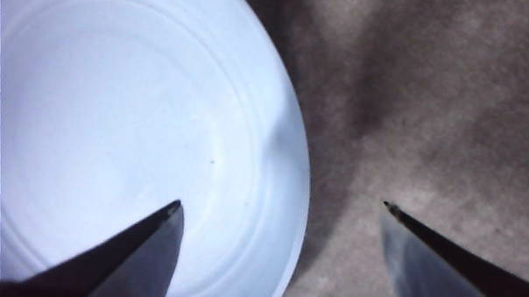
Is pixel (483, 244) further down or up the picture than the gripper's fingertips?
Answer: down
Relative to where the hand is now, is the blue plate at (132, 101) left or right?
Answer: left
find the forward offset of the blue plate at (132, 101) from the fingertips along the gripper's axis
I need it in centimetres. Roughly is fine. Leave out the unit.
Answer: 5
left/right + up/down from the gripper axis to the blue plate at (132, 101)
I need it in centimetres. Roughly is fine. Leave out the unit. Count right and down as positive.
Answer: [-7, -2]
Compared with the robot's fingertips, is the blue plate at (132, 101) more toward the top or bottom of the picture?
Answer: top
